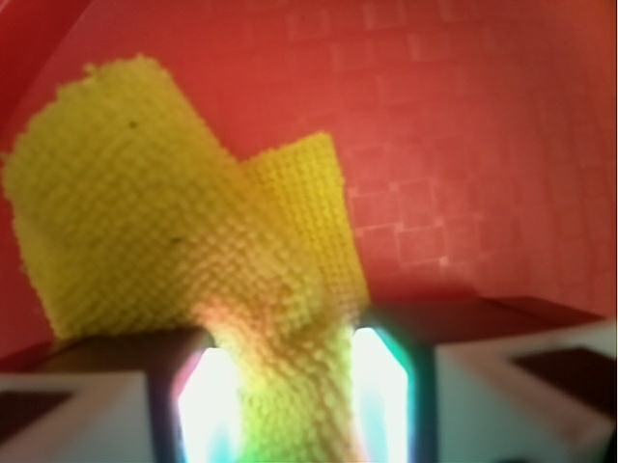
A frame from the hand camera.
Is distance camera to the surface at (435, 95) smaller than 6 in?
yes
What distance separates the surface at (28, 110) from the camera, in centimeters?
Around 7.1 cm.
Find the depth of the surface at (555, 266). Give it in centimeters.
It's about 7.2 cm away.
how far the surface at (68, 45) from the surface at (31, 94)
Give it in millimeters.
Roughly 15 mm in a straight line.
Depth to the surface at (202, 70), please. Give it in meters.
About 0.070 m.
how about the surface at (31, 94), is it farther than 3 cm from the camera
yes
